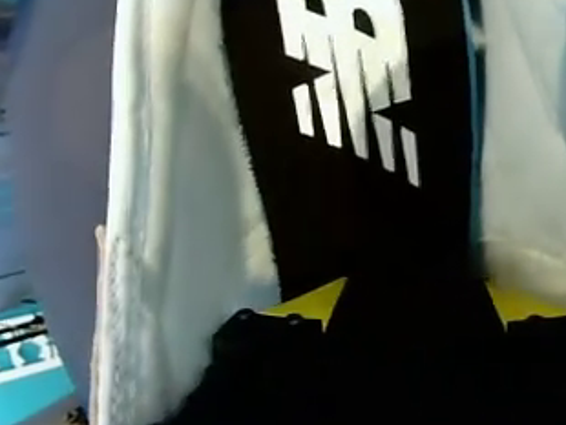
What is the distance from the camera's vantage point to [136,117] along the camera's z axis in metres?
0.069

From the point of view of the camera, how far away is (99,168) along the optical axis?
0.696 ft

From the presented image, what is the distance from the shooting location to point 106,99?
0.660ft

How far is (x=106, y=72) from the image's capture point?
0.654 feet

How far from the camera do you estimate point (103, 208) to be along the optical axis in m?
0.216

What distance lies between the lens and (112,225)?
0.066 metres
